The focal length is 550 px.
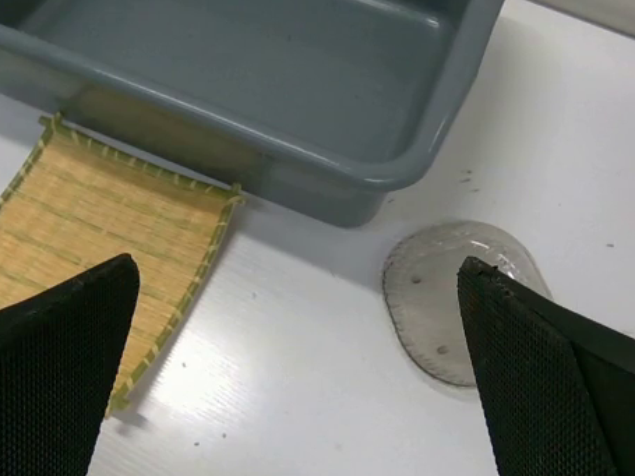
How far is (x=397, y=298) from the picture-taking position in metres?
0.486

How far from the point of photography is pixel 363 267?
0.497 m

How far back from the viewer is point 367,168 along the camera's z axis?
374 mm

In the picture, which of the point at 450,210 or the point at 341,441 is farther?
the point at 450,210

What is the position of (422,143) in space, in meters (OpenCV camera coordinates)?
(0.073, -0.067, 0.380)

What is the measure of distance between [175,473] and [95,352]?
33.6cm

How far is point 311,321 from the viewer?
1.553 ft

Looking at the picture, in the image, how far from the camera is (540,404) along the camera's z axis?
0.096m

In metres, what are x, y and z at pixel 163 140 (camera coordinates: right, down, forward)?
(-0.138, -0.088, 0.489)

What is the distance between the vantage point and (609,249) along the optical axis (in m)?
0.518

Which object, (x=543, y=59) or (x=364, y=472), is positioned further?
(x=543, y=59)

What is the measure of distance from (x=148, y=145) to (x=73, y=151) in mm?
77

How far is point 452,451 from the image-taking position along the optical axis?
435 millimetres

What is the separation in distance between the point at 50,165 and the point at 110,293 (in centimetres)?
45.1

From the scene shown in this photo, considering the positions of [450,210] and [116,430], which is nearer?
[116,430]

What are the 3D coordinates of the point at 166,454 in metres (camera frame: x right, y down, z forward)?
(-0.114, 0.163, 0.425)

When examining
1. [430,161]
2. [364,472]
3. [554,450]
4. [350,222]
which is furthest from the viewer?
[350,222]

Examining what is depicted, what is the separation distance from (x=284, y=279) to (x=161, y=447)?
0.536 feet

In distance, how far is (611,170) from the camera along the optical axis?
557mm

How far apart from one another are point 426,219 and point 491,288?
16.04 inches

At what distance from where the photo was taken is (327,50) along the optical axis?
59.9cm

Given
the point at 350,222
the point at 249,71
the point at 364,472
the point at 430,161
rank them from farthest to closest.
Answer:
the point at 249,71, the point at 350,222, the point at 364,472, the point at 430,161

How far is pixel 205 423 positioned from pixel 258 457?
1.90 inches
